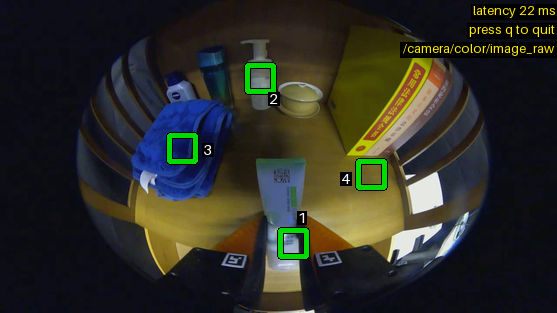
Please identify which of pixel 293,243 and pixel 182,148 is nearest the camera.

Pixel 293,243

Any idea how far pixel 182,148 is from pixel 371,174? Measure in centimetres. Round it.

32 centimeters

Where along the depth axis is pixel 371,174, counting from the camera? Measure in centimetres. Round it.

24 centimeters

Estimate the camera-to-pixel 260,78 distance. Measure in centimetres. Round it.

22 centimeters

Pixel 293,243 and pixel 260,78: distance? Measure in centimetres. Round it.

30 centimeters

